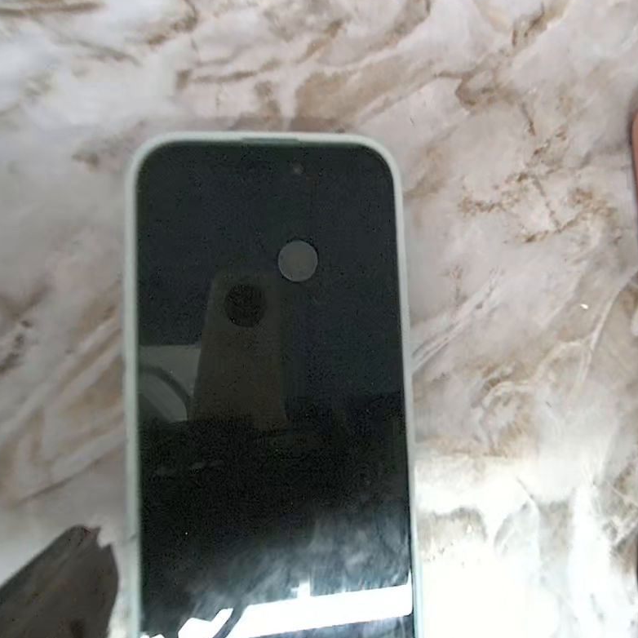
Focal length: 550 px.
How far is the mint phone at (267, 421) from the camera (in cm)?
14.1
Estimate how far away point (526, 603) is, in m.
0.16
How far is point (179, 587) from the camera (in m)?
0.13
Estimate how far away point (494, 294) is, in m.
0.17
